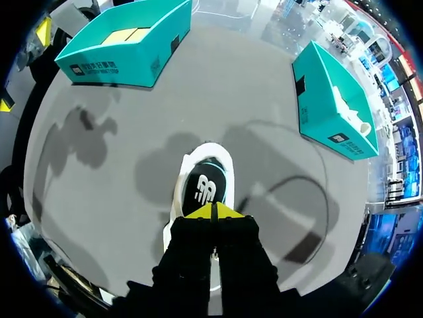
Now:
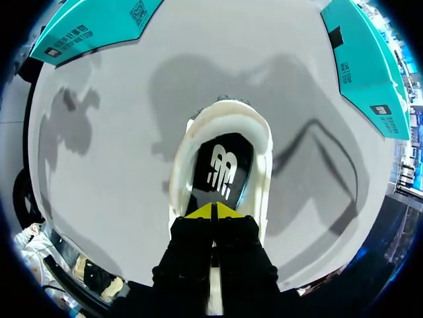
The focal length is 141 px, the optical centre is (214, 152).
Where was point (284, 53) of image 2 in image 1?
[256, 107]
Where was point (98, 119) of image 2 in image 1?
[113, 143]
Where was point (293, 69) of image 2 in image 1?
[262, 119]
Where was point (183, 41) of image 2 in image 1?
[185, 96]
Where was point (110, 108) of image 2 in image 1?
[125, 137]
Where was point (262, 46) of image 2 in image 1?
[239, 103]
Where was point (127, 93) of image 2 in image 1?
[141, 129]
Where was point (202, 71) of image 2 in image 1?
[197, 121]
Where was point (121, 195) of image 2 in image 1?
[125, 206]
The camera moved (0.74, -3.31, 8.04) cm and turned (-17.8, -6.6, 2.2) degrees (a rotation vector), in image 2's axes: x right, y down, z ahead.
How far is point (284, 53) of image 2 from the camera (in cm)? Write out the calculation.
Match in image 1: (256, 107)
Lens distortion: too large to triangulate
Estimated depth ≈ 17.1 cm
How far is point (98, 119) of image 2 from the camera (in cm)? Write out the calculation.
Match in image 1: (113, 143)
Lens distortion: too large to triangulate
Estimated depth ≈ 17.3 cm
